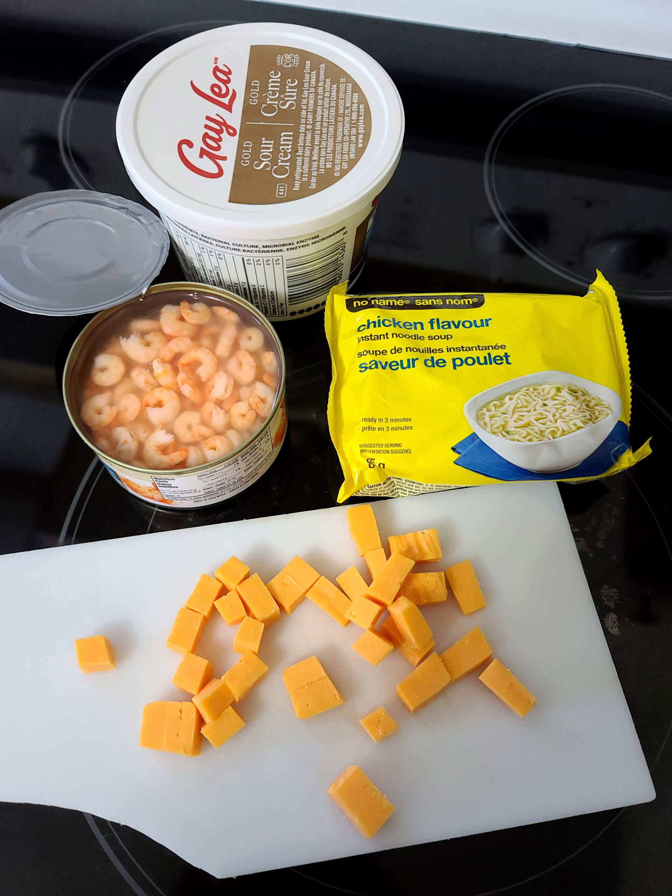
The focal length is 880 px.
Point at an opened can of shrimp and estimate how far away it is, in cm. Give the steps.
Position in the image: (179, 393)
Edge pixels: (102, 311), (258, 477)
Apparent size = sqrt((258 - 102)**2 + (477 - 311)**2) = 228 px
True size ~ 8.8 cm
Depth = focal length * true size / apparent size = 880 * 8.8 / 228 = 34.0 cm
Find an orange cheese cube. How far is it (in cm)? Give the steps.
Position in the image: (360, 801)
Edge pixels: (341, 772), (381, 827)
Apparent size = sqrt((381 - 341)**2 + (827 - 772)**2) = 68 px
True size ~ 2.4 cm
Depth = focal length * true size / apparent size = 880 * 2.4 / 68 = 31.1 cm
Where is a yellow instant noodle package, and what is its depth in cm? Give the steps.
Position in the image: (478, 390)
Edge pixels: (330, 392), (629, 384)
Apparent size = sqrt((629 - 330)**2 + (392 - 384)**2) = 299 px
True size ~ 11.7 cm
Depth = focal length * true size / apparent size = 880 * 11.7 / 299 = 34.4 cm
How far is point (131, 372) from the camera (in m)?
0.343
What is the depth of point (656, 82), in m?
0.445
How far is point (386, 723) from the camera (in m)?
0.323
